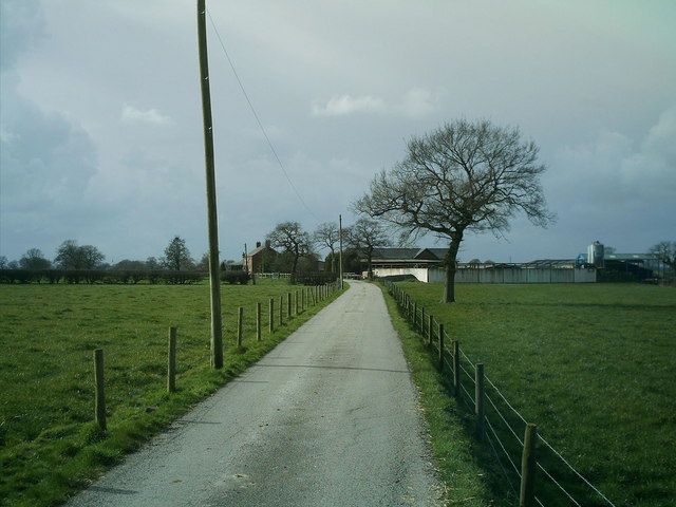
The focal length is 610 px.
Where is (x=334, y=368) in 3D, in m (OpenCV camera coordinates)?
(-0.08, 2.43, 12.95)

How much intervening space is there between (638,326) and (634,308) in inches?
426

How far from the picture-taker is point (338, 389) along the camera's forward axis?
10688 mm

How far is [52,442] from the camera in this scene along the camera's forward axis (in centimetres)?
761

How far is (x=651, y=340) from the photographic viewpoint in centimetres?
1969

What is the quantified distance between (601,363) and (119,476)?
40.8 feet

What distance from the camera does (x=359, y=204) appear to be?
38.3m

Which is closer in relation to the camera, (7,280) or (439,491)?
(439,491)

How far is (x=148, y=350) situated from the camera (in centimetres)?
1628

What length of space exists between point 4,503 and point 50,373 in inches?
305

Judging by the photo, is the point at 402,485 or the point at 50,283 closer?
the point at 402,485

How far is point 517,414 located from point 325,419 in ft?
11.6

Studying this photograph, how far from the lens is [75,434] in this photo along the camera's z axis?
7902 millimetres

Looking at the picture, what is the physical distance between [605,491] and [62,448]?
659 centimetres

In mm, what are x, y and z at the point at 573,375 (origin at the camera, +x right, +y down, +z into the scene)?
(5237, 2718, 13578)

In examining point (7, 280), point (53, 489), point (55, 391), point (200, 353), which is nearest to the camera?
point (53, 489)

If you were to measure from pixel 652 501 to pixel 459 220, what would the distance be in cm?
3024

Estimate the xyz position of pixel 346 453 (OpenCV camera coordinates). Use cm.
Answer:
(10, 228, 695)

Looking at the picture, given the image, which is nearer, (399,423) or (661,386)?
(399,423)

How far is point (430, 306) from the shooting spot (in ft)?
112

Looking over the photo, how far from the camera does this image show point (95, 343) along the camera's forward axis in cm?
1722

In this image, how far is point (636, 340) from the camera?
64.7 ft

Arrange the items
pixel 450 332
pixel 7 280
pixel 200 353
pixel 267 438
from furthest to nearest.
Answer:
pixel 7 280 → pixel 450 332 → pixel 200 353 → pixel 267 438
